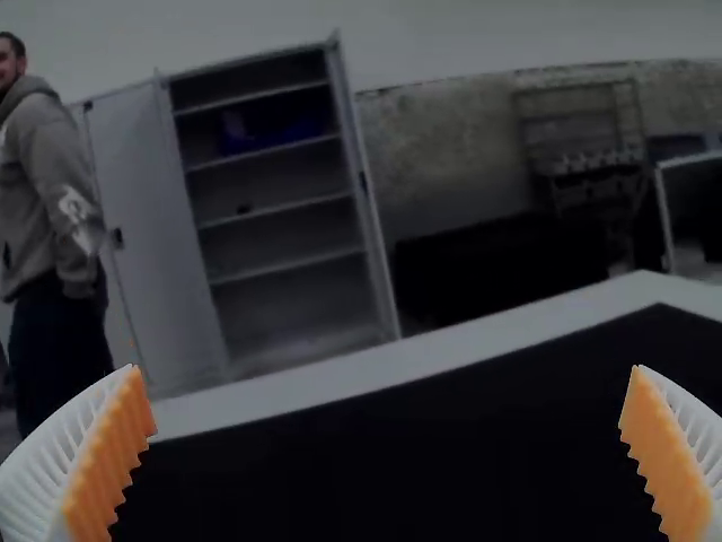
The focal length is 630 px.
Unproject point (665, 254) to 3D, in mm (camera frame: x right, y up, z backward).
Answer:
(1631, 165, -3418)

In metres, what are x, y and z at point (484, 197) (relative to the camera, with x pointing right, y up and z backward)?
(0.642, 0.601, -4.341)

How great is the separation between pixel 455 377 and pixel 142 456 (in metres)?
0.492

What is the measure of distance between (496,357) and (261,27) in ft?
10.756

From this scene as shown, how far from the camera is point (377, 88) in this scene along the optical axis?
401.3 cm

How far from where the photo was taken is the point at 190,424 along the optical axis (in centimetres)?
94.5

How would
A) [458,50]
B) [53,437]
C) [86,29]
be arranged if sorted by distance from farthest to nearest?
[458,50] > [86,29] > [53,437]

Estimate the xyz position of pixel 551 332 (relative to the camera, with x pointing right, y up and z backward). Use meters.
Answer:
(0.277, -0.089, -1.065)

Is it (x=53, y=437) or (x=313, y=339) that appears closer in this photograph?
(x=53, y=437)

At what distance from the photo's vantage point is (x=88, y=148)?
3.216 m

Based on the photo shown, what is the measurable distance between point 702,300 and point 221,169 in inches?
127.96

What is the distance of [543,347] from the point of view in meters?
0.978

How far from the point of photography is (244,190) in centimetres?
378.8

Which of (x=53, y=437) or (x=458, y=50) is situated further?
(x=458, y=50)

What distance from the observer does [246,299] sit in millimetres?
3935

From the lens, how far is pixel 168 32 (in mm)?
3419

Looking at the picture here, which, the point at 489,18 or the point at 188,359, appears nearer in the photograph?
the point at 188,359

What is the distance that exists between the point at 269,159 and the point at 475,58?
1.623m

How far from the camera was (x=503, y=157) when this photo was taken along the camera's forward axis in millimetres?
4321

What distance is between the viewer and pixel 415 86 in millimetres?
4090

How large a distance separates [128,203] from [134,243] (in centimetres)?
23.8

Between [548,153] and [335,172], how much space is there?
5.245 ft

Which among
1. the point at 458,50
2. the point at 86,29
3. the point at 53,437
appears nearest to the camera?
the point at 53,437
